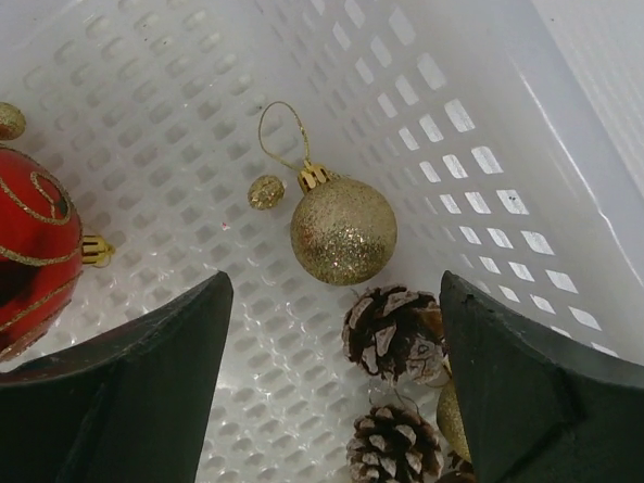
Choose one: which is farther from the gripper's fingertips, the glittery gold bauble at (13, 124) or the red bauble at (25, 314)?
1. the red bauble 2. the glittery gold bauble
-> 2
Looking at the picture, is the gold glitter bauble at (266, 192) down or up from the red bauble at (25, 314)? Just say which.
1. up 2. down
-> 1
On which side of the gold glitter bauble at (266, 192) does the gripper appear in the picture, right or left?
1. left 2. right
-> 2
